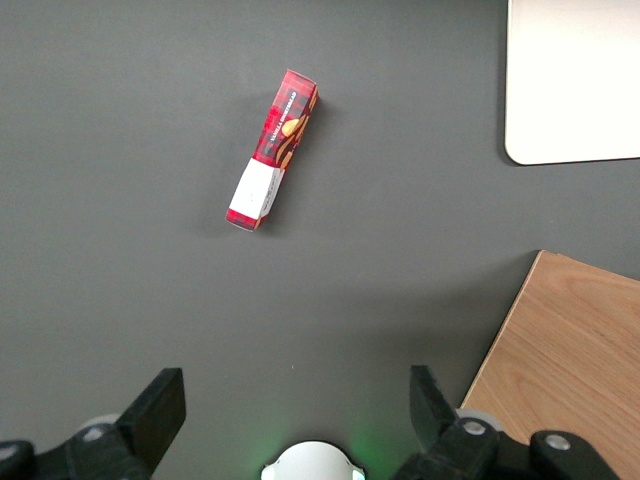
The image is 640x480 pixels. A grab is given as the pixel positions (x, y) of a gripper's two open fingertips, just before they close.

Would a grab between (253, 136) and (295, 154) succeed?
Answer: Yes

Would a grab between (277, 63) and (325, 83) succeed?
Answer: No

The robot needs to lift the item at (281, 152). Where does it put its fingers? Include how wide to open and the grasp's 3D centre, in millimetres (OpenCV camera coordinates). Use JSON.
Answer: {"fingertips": [[247, 142], [295, 162]], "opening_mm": 69, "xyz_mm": [-69, -125, 523]}

